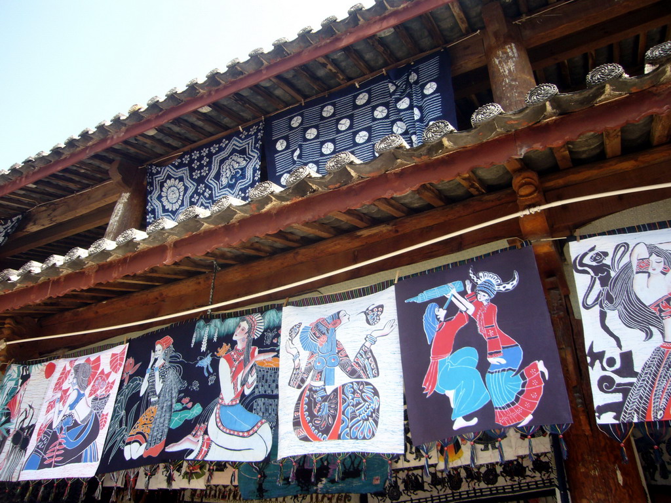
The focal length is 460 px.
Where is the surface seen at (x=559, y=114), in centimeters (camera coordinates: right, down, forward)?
(139, -85, 283)

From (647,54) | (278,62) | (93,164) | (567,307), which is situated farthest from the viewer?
(93,164)

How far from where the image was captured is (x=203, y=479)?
5.06 m

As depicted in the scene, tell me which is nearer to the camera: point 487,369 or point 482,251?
point 487,369

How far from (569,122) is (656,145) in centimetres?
99

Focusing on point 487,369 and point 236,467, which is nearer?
point 487,369

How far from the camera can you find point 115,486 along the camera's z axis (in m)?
5.45

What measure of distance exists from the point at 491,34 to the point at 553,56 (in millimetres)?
879

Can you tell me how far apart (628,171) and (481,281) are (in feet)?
4.59

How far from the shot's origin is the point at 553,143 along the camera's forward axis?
9.34 ft

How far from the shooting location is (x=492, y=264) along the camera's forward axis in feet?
11.4

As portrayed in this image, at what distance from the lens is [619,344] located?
2.88 m

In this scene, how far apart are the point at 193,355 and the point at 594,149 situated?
4.06m

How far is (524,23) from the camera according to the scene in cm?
463

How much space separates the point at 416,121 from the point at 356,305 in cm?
210

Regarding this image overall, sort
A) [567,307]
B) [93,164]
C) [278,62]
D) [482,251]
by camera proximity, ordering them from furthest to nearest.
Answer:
[93,164] > [278,62] > [482,251] > [567,307]

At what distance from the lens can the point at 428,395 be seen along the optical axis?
329 centimetres

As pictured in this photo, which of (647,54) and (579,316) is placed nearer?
(647,54)

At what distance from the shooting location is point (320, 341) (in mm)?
3980

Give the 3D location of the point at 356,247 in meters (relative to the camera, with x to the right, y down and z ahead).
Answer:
(0.21, -0.04, 4.45)

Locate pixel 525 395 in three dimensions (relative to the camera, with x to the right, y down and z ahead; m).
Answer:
(1.24, 0.94, 2.96)

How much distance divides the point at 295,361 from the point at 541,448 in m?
2.29

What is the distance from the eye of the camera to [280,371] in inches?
159
